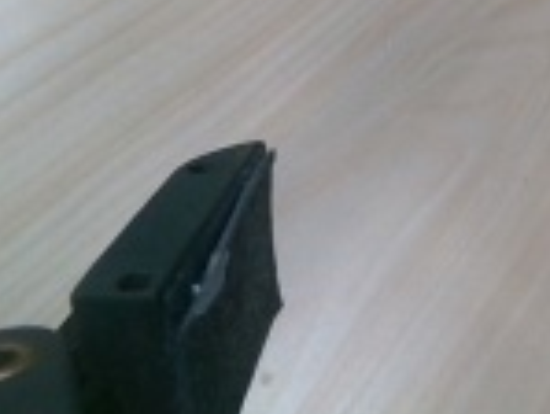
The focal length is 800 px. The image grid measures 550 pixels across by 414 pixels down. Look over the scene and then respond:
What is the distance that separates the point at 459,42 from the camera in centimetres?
29.4

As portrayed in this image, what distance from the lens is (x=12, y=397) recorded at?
6.8 cm

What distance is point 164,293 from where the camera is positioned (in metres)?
0.074

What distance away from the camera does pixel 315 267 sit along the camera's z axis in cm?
24.5

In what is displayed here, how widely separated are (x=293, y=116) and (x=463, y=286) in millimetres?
82

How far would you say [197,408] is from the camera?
0.079 m

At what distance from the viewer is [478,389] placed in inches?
8.90

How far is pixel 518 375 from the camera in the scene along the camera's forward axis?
0.228 meters

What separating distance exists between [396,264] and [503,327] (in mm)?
38

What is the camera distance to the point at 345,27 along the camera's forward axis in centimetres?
29.6

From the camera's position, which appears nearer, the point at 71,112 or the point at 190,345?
the point at 190,345

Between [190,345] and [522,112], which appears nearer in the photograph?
[190,345]

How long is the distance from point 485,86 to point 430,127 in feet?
0.099

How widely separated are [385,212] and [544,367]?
0.068 meters

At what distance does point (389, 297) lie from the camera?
241 mm

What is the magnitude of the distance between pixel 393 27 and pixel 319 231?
0.092 meters

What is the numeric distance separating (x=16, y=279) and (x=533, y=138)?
170 millimetres

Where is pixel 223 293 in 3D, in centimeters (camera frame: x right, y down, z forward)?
(-0.5, 0.9, 8.4)

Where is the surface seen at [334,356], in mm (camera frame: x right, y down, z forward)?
(18, 42, 231)

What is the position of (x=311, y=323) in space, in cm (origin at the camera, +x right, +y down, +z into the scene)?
(1.2, 3.3, 23.7)
